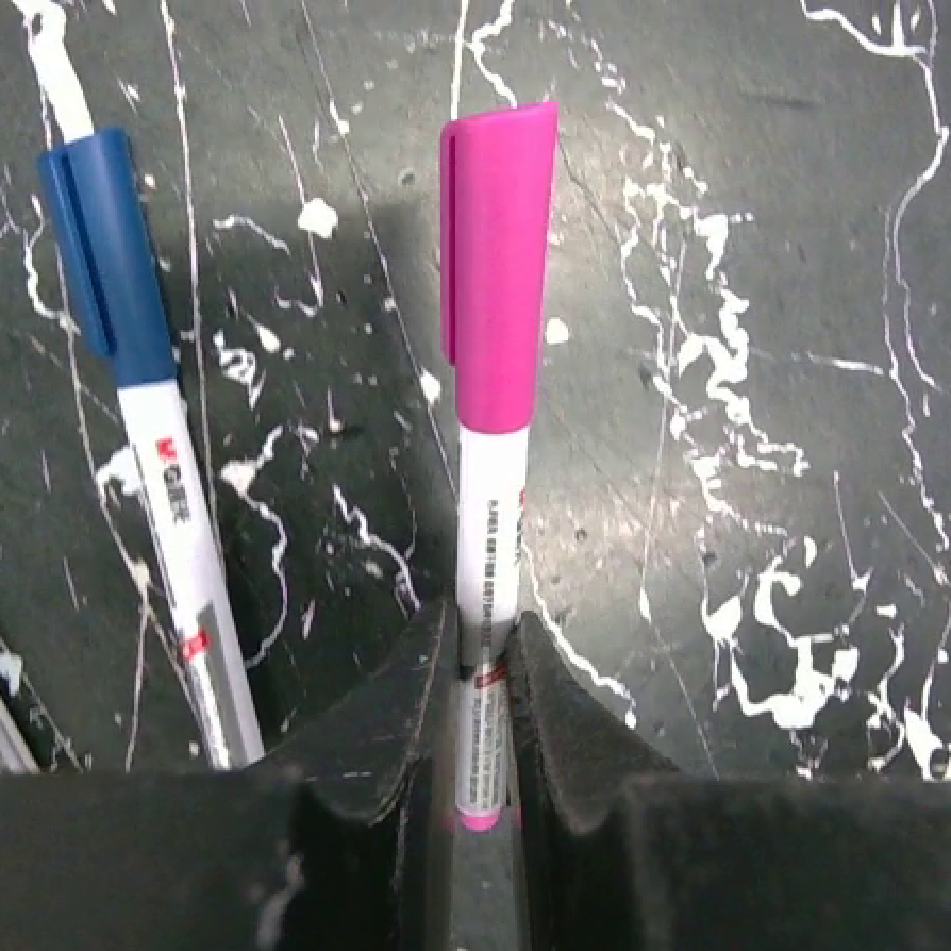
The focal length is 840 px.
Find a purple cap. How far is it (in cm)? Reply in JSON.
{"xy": [496, 154], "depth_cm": 9.1}
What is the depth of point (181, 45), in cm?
13.8
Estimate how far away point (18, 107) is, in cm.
13.6
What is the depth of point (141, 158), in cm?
14.1
